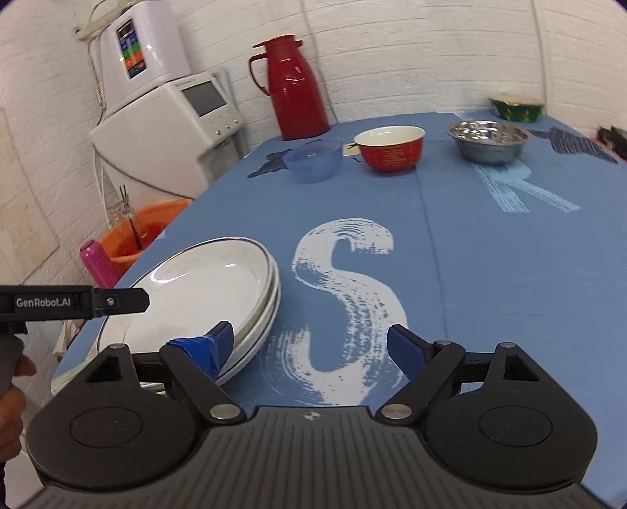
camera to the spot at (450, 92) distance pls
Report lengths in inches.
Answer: Somewhere near 25.9 inches.
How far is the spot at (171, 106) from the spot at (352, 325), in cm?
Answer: It's about 70.1 centimetres.
